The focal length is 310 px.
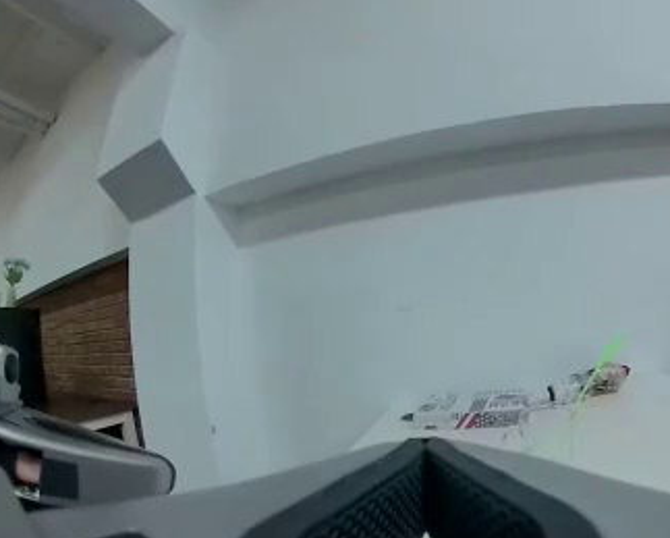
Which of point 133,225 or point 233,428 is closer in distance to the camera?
point 233,428

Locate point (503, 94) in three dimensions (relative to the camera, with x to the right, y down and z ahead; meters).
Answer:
(0.415, -0.474, 0.688)

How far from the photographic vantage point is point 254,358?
1.10m

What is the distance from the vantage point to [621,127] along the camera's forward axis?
2.103 feet

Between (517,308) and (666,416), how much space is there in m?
0.46

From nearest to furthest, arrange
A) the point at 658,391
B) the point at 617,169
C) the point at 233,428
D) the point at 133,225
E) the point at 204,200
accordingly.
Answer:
the point at 658,391
the point at 617,169
the point at 233,428
the point at 204,200
the point at 133,225

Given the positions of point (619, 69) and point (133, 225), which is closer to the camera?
point (619, 69)

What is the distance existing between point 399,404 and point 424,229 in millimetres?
523

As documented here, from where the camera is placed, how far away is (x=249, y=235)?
1.18m

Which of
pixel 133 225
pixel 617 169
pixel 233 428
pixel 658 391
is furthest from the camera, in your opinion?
pixel 133 225

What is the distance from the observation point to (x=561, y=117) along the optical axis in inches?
25.62

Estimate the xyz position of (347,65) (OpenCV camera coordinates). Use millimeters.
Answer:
(11, -631, 901)

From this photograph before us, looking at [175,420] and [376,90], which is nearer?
[376,90]

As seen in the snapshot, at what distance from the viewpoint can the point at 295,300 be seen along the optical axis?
41.43 inches

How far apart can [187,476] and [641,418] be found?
1.29m

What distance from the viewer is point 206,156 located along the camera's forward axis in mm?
1105

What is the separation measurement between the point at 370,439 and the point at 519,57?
107.4cm

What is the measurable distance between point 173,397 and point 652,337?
148.3 cm

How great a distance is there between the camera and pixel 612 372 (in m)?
0.54

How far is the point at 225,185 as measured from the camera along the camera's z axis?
1.04m

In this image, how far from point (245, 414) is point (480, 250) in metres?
0.93

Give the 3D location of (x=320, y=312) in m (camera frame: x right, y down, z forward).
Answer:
(-0.048, 0.137, 1.005)

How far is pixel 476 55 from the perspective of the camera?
2.405ft
